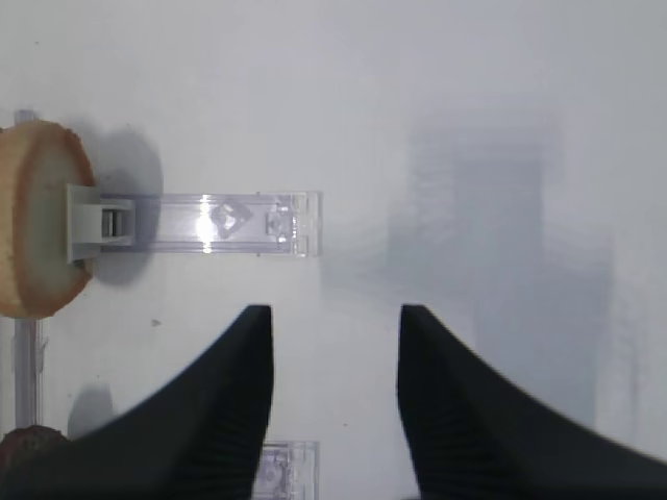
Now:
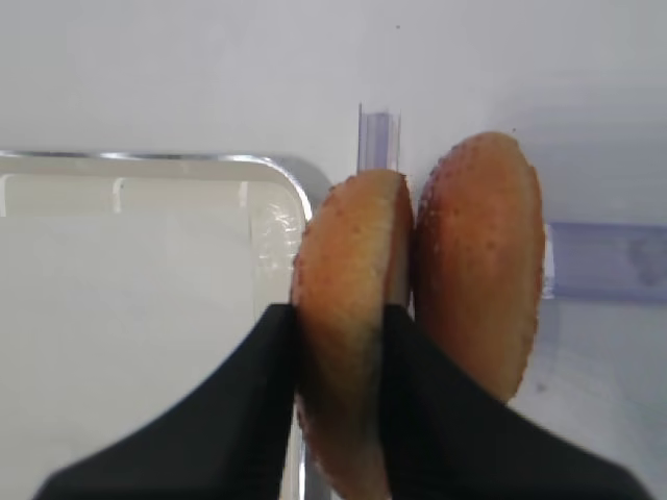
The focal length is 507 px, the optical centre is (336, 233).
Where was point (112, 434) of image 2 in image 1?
out of view
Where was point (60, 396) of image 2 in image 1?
out of view
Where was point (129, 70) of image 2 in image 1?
out of view
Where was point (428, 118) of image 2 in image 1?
[61, 118]
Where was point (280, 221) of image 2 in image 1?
out of view
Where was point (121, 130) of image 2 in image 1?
out of view
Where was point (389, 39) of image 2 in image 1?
[27, 56]
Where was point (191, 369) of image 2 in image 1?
out of view
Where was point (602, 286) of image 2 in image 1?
[192, 244]
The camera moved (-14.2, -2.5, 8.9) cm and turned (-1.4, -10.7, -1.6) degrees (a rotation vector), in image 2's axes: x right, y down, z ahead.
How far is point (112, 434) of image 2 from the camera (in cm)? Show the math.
Match in image 1: out of view, so can't triangulate
Depth ≈ 27.4 cm
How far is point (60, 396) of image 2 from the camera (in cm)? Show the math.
Match in image 1: out of view, so can't triangulate
Depth ≈ 27.9 cm
